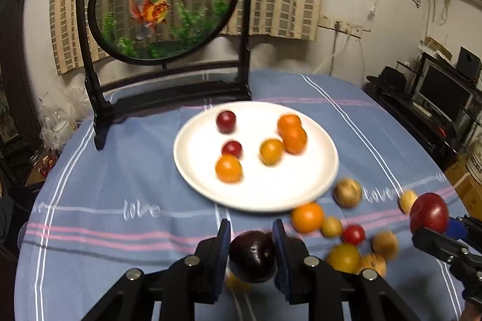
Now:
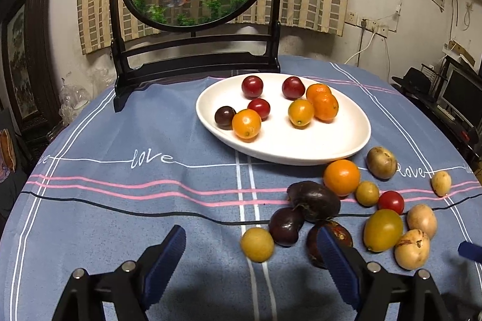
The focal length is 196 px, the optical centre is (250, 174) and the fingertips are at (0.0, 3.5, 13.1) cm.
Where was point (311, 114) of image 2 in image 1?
[280, 151]
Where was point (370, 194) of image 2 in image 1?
[334, 230]
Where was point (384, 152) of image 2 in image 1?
[350, 184]
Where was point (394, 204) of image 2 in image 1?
[355, 236]
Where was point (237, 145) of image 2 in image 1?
[214, 197]
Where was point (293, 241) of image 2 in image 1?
[267, 278]
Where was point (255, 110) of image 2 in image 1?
[228, 152]
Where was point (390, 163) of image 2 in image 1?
[354, 196]
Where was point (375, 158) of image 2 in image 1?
[340, 191]
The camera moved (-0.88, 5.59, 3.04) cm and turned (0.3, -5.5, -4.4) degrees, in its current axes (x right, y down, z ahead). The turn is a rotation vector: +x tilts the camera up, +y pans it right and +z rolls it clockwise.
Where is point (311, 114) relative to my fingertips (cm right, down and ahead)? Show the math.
Match in image 1: (280, 151)
Lens distortion: too large to triangulate
Depth ≈ 24.9 cm
Right of the camera ≈ 8.3 cm
Down from the camera ≈ -8.1 cm
Offset = (right, down, depth) - fingertips = (8.3, -8.1, 24.9) - (0.0, 3.5, 13.1) = (8.3, -11.6, 11.8) cm
Between the fingers? no
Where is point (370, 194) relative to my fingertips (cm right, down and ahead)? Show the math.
Match in image 1: (334, 230)
Lens distortion: too large to triangulate
Depth ≈ 17.4 cm
Right of the camera ≈ 12.4 cm
Down from the camera ≈ 2.1 cm
Offset = (right, down, depth) - fingertips = (12.4, 2.1, 17.4) - (0.0, 3.5, 13.1) = (12.4, -1.4, 4.3) cm
Between the fingers? no
